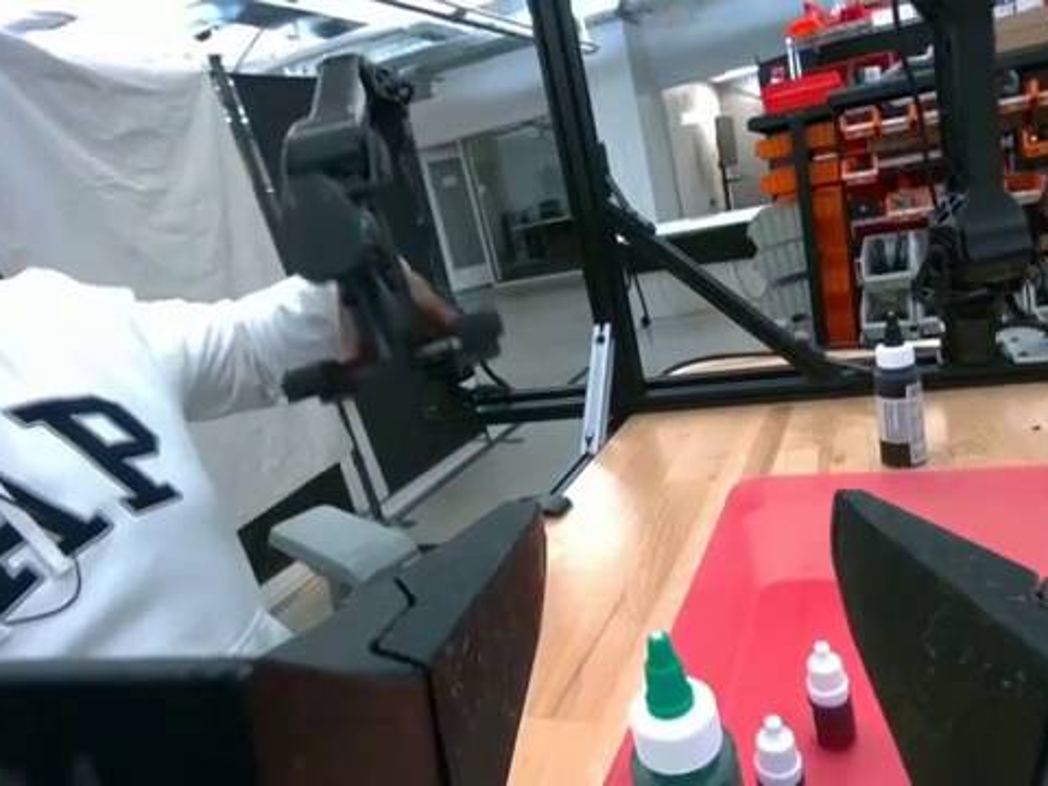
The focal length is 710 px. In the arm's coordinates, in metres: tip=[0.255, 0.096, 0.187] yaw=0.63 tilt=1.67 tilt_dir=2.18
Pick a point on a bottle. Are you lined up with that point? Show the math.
Bottle: pixel (686, 745)
Where the gripper would land if lowered straight down: below the picture
Offset right in the picture ≈ -0.015 m
Offset up in the picture ≈ 0.089 m
Picture right, in the arm's axes = (cos(yaw), sin(yaw)) = (cos(0.63), sin(0.63)) = (0.808, 0.589)
Picture up, in the arm's axes = (-sin(yaw), cos(yaw)) = (-0.589, 0.808)
Move = offset right * picture right + offset up * picture up = -0.015 * (0.808, 0.589) + 0.089 * (-0.589, 0.808) = (-0.065, 0.063) m
New position = tip + move = (0.255, 0.096) + (-0.065, 0.063) = (0.190, 0.159) m
Distance to move = sqrt((-0.065)^2 + 0.063^2) = 0.091 m
Lined up (within 0.02 m)? 0.091 >= 0.02, so no
